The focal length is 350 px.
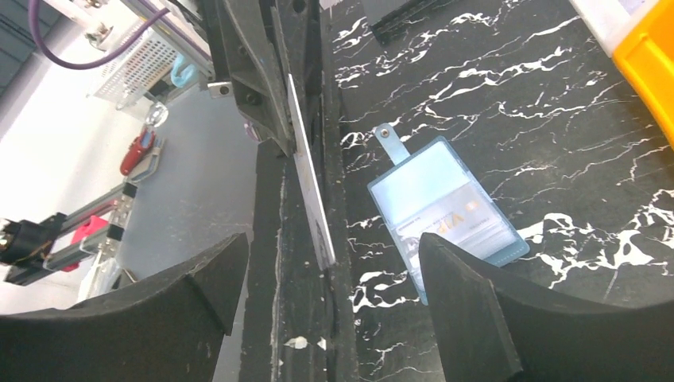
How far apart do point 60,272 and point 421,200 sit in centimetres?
95.2

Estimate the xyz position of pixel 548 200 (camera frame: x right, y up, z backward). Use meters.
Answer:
(0.188, -0.005, -0.305)

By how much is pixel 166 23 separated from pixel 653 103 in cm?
80.5

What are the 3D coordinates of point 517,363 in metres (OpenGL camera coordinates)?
(0.036, -0.034, -0.069)

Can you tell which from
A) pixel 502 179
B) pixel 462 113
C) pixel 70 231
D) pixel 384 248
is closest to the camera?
pixel 502 179

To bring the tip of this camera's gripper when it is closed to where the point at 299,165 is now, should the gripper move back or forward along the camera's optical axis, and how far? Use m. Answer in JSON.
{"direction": "forward", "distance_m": 0.038}

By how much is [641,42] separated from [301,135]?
30.0 cm

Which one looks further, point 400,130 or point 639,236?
point 400,130

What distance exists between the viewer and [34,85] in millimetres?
2075

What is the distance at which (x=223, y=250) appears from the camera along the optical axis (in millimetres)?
118

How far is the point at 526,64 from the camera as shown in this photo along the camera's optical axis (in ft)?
1.25

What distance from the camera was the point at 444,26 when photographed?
0.48 meters

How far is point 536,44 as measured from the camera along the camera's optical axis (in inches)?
15.22

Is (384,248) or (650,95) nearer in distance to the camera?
(650,95)

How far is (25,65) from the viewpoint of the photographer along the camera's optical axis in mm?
2064

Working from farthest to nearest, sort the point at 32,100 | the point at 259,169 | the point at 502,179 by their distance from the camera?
the point at 32,100
the point at 259,169
the point at 502,179

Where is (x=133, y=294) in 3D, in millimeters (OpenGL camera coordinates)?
(-47, -23, -79)

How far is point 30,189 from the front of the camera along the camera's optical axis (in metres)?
1.64

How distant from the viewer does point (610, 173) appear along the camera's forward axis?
0.945 ft

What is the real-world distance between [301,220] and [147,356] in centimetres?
39.1

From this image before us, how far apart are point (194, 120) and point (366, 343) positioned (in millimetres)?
660

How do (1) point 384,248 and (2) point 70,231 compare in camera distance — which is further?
(2) point 70,231

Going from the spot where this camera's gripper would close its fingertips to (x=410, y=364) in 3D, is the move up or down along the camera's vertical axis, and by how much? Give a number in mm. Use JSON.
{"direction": "down", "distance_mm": 132}

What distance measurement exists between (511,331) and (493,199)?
28.7cm

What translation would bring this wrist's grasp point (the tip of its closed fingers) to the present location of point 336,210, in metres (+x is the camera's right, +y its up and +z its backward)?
(0.007, -0.002, -0.285)

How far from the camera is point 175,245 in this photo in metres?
0.60

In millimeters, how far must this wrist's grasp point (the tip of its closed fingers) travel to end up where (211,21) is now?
154
